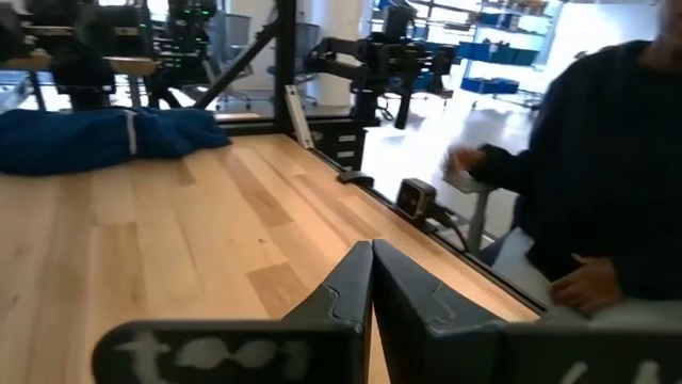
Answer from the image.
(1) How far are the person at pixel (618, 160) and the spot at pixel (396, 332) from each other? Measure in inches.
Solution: 23.1 inches
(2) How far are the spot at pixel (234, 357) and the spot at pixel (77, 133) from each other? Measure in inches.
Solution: 23.9 inches
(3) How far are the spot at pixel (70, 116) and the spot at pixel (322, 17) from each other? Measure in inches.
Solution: 155.8 inches
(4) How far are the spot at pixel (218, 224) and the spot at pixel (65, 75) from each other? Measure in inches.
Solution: 14.8 inches
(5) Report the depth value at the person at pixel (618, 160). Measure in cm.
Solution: 50.2 centimeters
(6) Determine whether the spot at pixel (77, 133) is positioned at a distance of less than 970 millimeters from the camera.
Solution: yes
